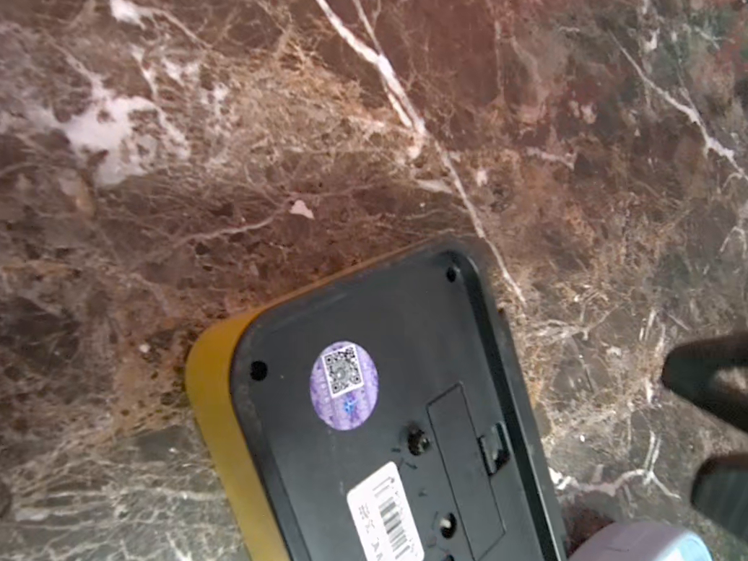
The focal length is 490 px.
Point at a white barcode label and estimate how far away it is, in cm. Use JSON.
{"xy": [392, 527], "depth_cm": 14.5}
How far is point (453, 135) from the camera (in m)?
0.220
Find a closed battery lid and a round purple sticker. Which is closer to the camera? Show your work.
Closed battery lid: pixel (464, 473), depth ≈ 16.3 cm
Round purple sticker: pixel (345, 383), depth ≈ 13.8 cm
Comparison: 13.8 < 16.3
Closer to the camera: round purple sticker
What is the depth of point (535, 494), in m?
0.180
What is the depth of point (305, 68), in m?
0.178
